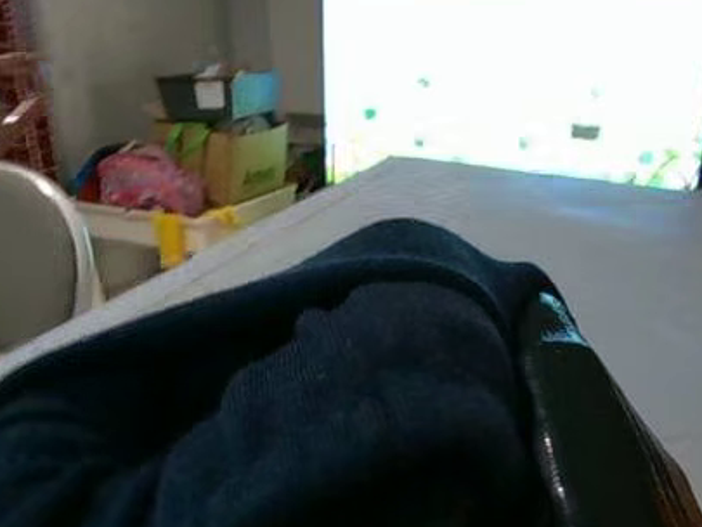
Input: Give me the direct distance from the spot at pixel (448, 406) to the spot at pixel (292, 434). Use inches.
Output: Estimated: 0.5 inches.
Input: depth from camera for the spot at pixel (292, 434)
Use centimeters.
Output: Maybe 6.2 centimeters.
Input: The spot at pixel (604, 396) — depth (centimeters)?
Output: Estimated at 6.8 centimeters.
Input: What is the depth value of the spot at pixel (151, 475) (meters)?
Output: That's 0.069 meters.
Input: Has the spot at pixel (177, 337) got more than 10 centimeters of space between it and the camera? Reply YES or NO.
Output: NO.
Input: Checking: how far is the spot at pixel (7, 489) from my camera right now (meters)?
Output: 0.071 meters.
